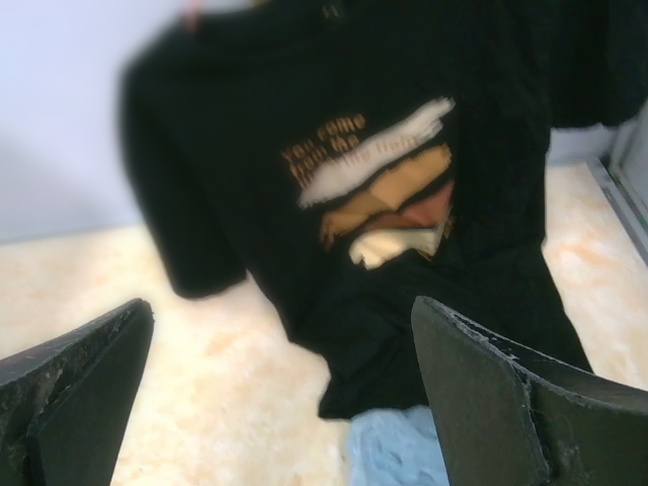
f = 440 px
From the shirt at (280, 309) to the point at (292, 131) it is 9.1 in.
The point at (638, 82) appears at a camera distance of 15.2 in.
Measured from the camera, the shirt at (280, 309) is 21.1 in away.
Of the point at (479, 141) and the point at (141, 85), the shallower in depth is the point at (141, 85).
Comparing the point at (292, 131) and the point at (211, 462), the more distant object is the point at (211, 462).
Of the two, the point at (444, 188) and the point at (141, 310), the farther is the point at (444, 188).
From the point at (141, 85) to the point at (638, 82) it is 16.2 in.
